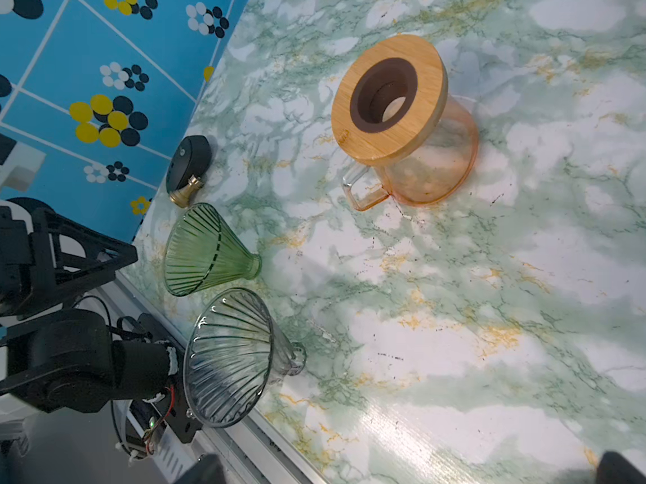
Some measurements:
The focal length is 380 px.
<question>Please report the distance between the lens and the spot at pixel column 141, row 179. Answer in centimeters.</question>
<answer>76.5 cm</answer>
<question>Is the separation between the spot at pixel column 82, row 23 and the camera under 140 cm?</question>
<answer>Yes</answer>
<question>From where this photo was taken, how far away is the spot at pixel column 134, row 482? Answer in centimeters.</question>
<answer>51.6 cm</answer>
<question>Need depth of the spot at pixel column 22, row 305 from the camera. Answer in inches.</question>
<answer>13.6 in</answer>
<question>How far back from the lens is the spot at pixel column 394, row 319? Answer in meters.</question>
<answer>0.343 m</answer>
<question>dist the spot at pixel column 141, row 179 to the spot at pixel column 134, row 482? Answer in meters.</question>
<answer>0.463 m</answer>
